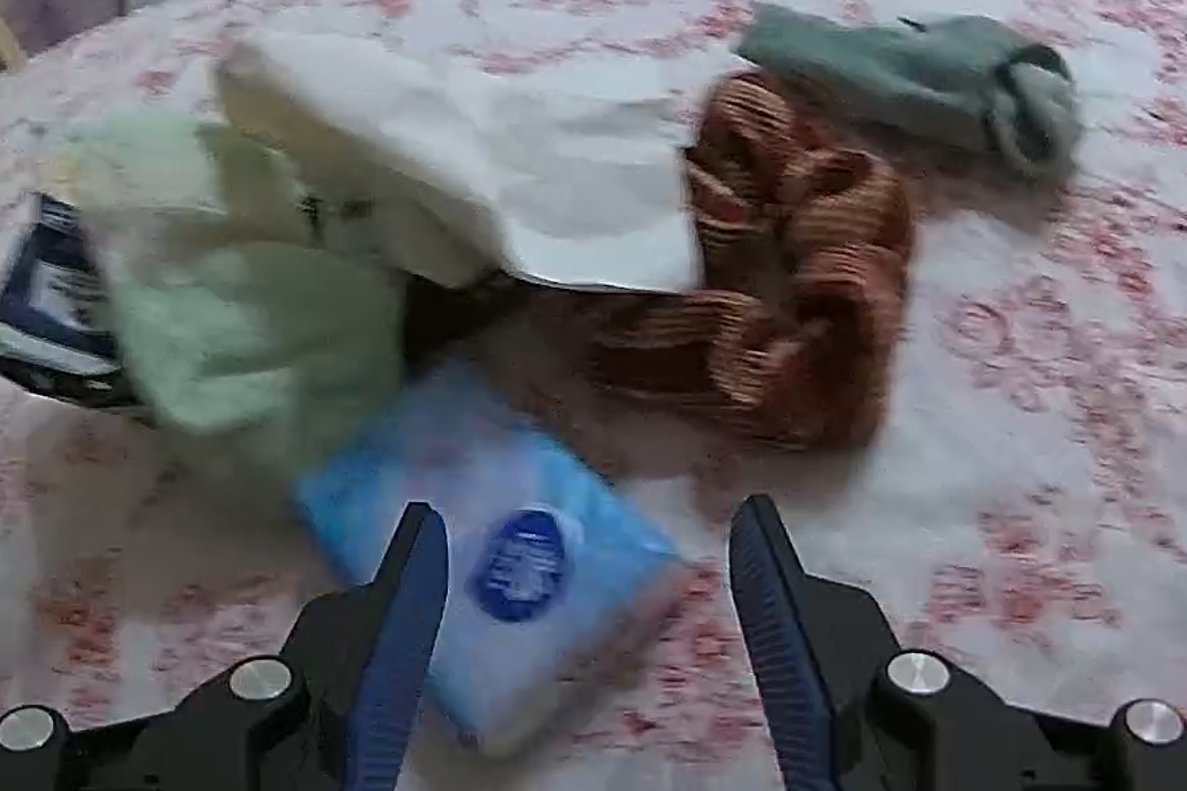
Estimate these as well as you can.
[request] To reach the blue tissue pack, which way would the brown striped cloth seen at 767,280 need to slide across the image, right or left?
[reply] left
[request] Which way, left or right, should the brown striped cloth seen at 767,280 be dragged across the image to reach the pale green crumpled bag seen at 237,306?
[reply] left
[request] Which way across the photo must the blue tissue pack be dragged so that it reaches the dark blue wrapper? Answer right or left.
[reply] left
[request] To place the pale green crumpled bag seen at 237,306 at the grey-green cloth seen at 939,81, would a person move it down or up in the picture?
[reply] up
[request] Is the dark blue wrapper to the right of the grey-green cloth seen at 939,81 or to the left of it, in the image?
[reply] left
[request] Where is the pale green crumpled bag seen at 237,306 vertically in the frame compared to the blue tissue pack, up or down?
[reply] up
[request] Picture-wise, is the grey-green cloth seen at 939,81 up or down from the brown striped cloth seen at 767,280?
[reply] up
